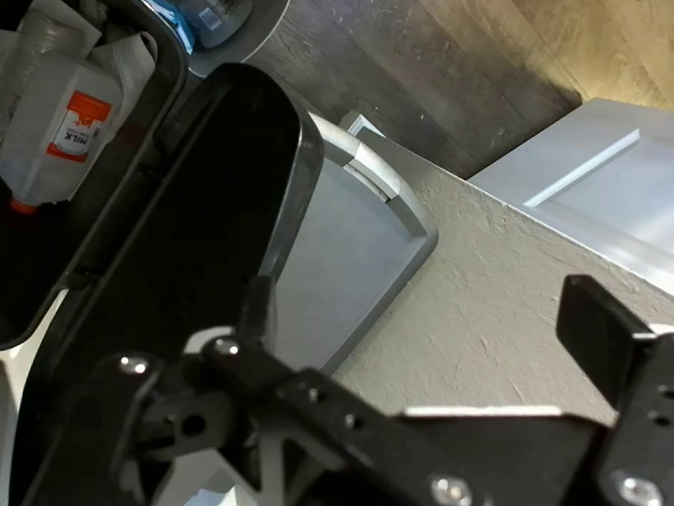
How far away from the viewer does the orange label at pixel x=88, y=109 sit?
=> 761 mm.
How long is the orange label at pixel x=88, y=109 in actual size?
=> 99 mm.
